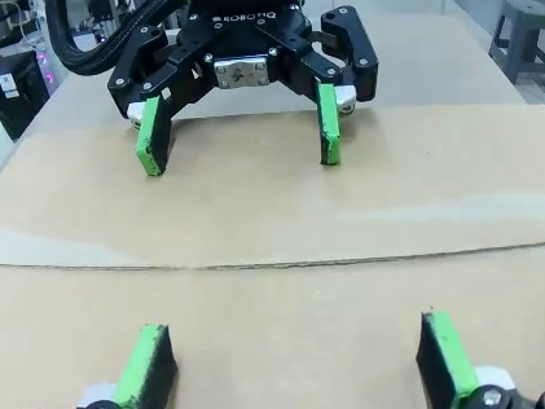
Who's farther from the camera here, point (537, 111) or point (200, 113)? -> Point (200, 113).
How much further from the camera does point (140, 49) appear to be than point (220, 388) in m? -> 0.128 m.
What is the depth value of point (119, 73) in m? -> 0.255 m.
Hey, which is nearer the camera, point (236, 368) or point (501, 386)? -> Point (501, 386).
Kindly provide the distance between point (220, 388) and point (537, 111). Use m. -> 0.238 m.
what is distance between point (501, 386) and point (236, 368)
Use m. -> 0.079 m.
